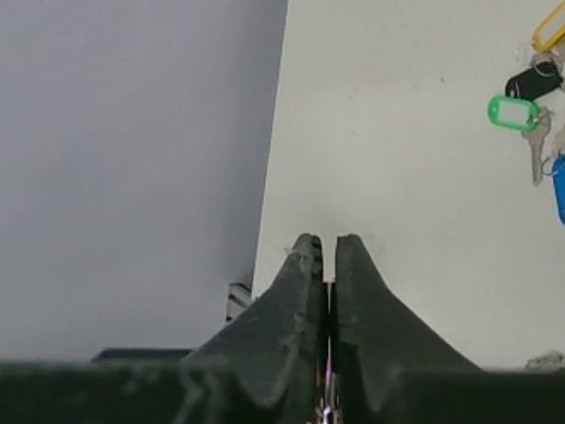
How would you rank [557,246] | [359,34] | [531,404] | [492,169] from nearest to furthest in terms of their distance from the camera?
[531,404] → [557,246] → [492,169] → [359,34]

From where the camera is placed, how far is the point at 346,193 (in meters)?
0.65

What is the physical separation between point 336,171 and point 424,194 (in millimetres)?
138

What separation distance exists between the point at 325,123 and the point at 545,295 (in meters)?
0.32

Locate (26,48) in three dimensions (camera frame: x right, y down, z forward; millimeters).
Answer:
(-269, -173, 709)

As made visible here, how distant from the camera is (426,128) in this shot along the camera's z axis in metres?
0.55

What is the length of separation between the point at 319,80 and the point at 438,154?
213mm

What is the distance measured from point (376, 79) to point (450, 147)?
125 millimetres

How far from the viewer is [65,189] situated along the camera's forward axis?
75.6 cm

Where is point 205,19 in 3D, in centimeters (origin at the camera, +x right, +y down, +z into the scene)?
(-9.2, -23.1, 79.1)

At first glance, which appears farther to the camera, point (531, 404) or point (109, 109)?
point (109, 109)

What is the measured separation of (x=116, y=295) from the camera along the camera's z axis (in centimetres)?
80.7

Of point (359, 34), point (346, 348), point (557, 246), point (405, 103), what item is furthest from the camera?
point (359, 34)

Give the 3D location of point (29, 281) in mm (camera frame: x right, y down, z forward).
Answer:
(-277, 76, 759)

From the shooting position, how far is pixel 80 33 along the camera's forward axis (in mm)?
731

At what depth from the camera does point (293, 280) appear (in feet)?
0.38

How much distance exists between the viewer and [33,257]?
2.474 feet

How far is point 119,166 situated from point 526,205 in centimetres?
48.7

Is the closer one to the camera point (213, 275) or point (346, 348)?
point (346, 348)

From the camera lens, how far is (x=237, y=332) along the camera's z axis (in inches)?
3.67

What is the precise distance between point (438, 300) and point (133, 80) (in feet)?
1.44

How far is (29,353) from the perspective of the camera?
77.3 centimetres

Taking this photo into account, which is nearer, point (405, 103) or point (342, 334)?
point (342, 334)
